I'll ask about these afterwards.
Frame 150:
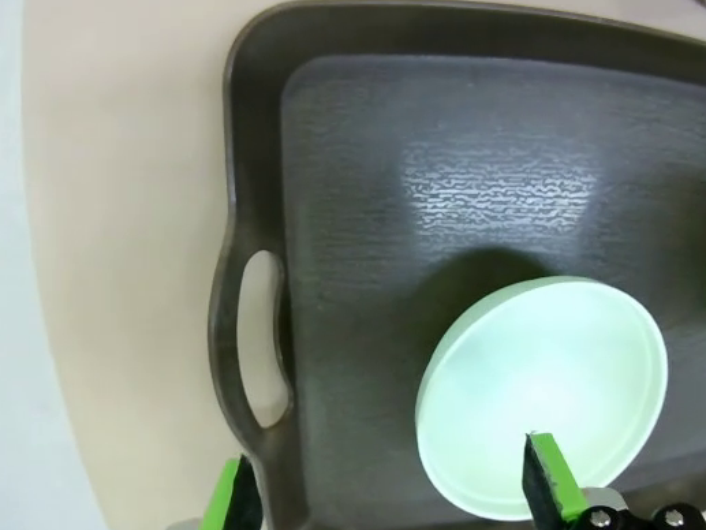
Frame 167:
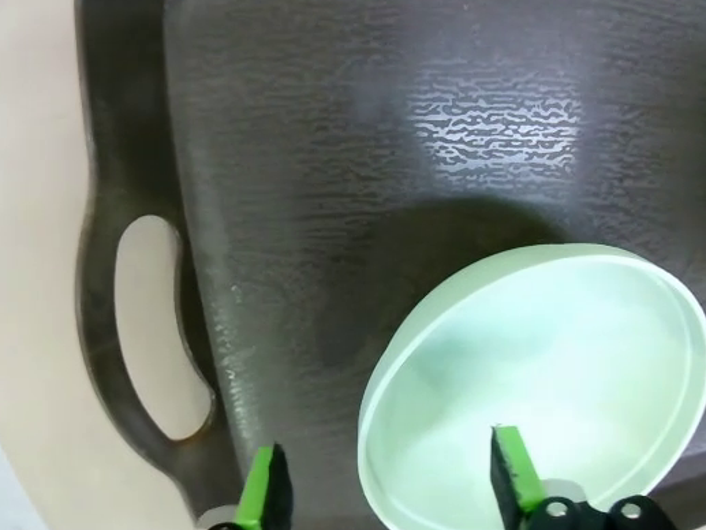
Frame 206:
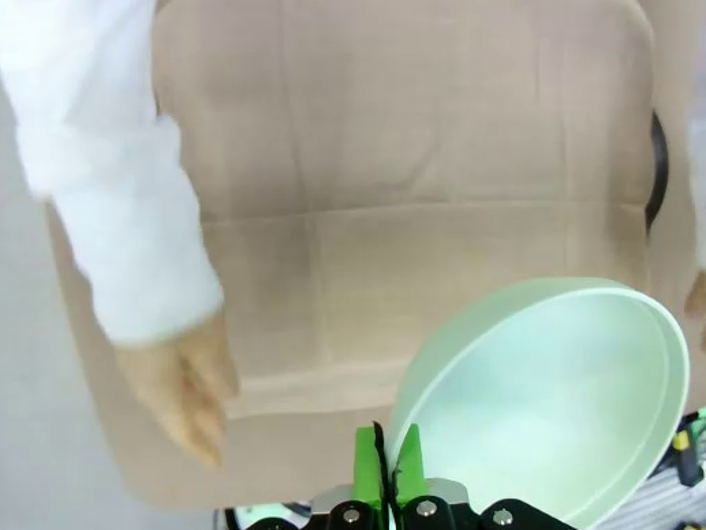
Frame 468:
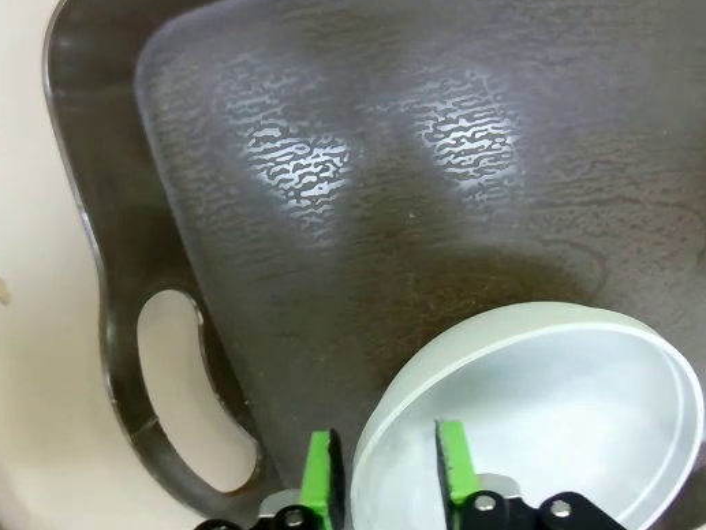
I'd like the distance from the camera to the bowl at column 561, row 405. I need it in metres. Approx. 0.152 m.
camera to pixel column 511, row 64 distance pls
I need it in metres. Approx. 0.140 m.
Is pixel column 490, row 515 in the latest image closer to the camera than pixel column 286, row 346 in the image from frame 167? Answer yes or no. Yes.
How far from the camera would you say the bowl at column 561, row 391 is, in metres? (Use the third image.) Approx. 0.171 m.
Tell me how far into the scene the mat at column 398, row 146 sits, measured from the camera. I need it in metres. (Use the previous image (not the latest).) Approx. 0.365 m.
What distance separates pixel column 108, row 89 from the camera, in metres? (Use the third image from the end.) Approx. 0.126 m.
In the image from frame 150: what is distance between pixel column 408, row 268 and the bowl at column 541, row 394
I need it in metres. Approx. 0.091 m.
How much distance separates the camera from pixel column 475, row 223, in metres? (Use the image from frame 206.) Approx. 0.389 m.
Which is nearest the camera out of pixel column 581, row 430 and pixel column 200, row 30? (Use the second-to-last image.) Pixel column 581, row 430.
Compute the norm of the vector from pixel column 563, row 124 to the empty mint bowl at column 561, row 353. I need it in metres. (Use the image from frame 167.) Approx. 0.078 m.
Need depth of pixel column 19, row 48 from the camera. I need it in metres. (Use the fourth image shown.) Approx. 0.137 m.
